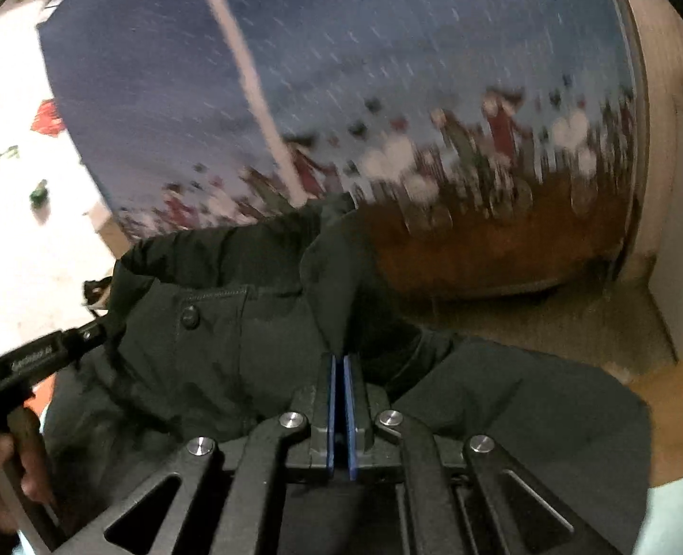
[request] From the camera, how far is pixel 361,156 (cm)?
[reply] roughly 48.0 cm
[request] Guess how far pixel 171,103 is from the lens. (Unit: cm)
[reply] roughly 46.6 cm
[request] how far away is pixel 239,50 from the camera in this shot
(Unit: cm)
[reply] roughly 38.9 cm
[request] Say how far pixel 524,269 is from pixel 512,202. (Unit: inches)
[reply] roughly 7.1 in
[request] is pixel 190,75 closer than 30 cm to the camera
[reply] no
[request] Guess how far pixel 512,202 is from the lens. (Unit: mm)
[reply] roughly 481 mm
